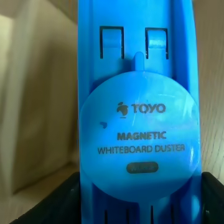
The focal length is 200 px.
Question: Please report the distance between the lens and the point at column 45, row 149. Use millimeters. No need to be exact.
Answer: ~239 mm

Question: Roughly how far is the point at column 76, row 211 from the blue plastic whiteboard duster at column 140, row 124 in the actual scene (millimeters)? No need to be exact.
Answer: ~44 mm

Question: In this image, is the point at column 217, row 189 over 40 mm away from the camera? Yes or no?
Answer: yes

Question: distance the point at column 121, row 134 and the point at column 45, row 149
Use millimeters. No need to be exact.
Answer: ~181 mm

